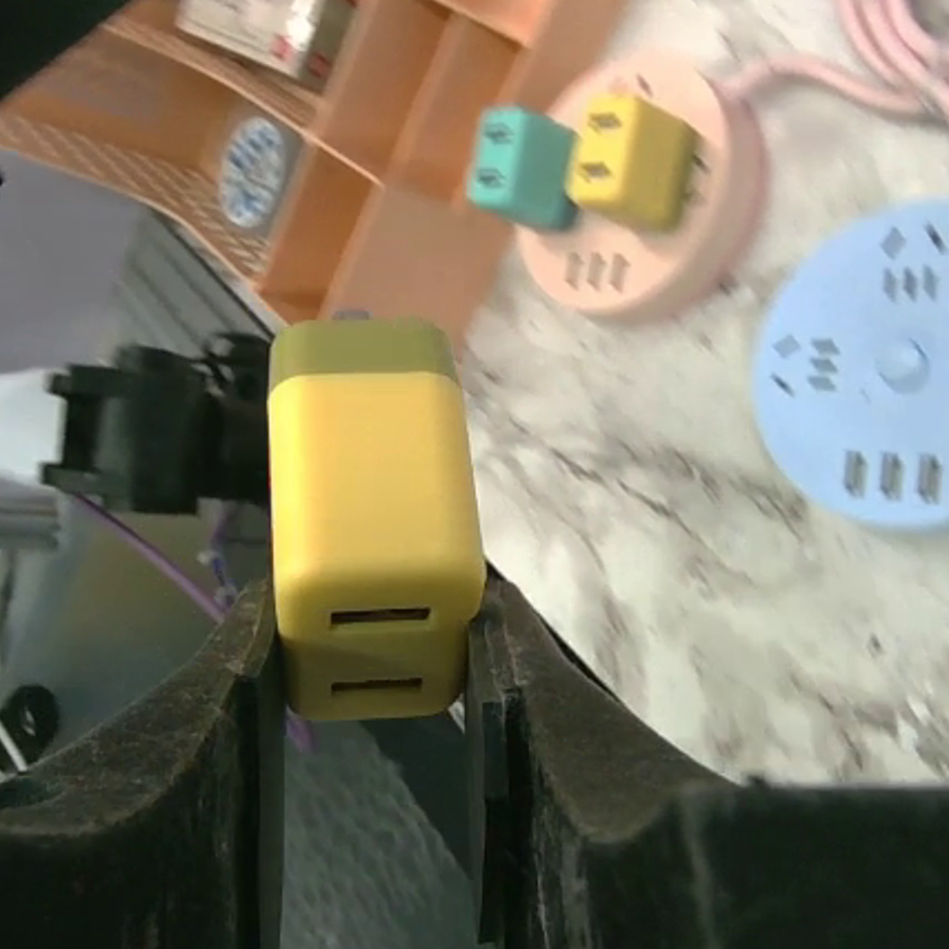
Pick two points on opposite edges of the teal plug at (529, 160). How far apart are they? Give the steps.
Actual span ~ 4.4 cm
Endpoints: (516, 222), (540, 114)
Span in pixels = sqrt((540 - 516)**2 + (222 - 114)**2) = 111 px
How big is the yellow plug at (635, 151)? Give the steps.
Actual span ~ 4.4 cm
Endpoints: (616, 220), (650, 101)
Span in pixels = sqrt((650 - 616)**2 + (220 - 101)**2) = 124 px
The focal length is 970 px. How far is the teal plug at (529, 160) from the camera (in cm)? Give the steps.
Distance from the camera = focal length * actual span / span in pixels = 970 * 4.4 / 111 = 38.5 cm
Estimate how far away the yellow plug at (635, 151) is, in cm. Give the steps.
Distance from the camera = focal length * actual span / span in pixels = 970 * 4.4 / 124 = 34.4 cm
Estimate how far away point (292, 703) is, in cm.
11.3
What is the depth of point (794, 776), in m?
0.360
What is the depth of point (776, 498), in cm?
37.2
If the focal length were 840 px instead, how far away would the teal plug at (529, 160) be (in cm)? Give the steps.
Distance from the camera = focal length * actual span / span in pixels = 840 * 4.4 / 111 = 33.3 cm
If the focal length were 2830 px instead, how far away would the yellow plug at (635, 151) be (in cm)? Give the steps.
Distance from the camera = focal length * actual span / span in pixels = 2830 * 4.4 / 124 = 100.4 cm
